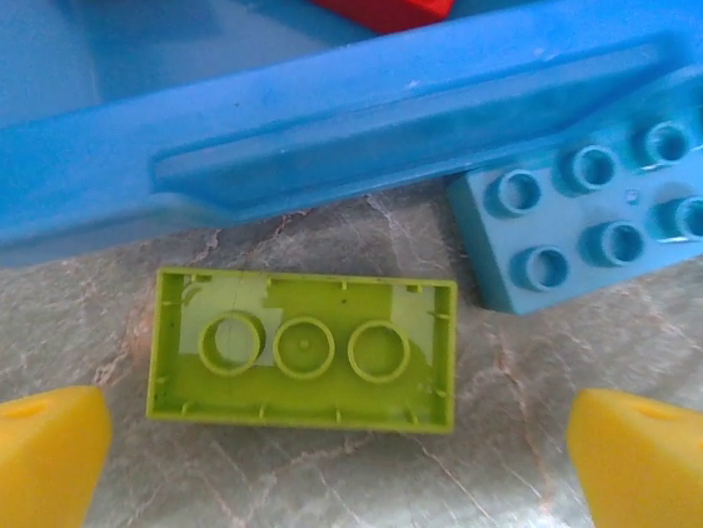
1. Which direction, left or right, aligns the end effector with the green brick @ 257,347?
left
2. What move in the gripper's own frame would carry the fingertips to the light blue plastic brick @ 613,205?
right 2.2 inches, up 1.3 inches, forward 1.0 inches
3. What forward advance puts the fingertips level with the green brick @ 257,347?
0.5 inches
